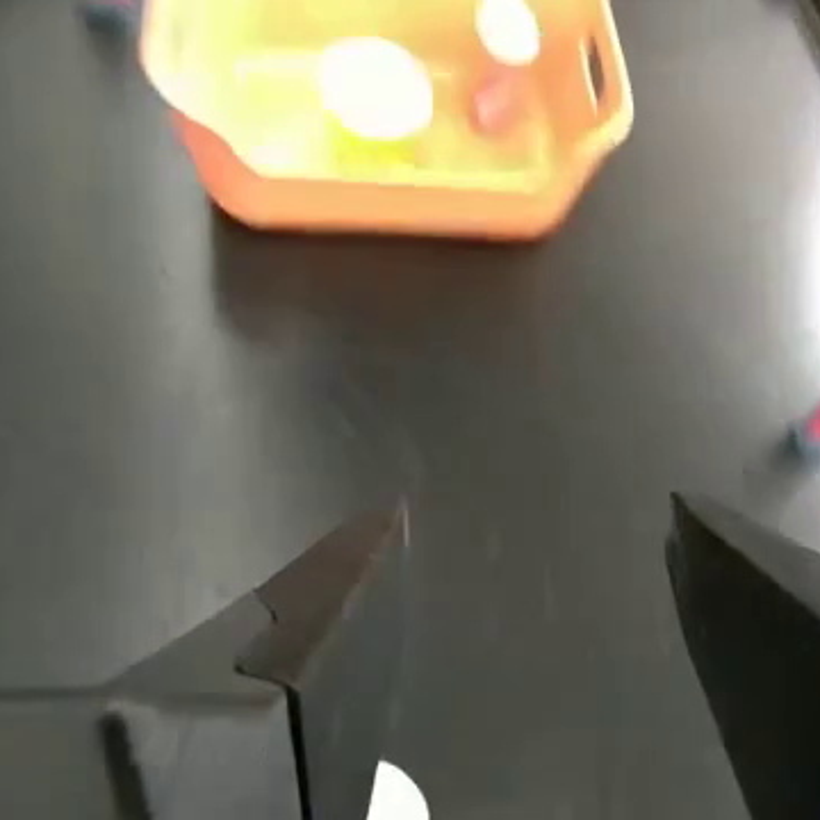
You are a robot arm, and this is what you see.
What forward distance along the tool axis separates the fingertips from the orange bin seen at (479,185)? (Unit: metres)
0.249 m from the fingertips.
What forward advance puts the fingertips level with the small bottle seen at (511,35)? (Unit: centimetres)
It's 30.1 cm.
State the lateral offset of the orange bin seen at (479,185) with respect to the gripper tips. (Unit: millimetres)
It's 13 mm left.
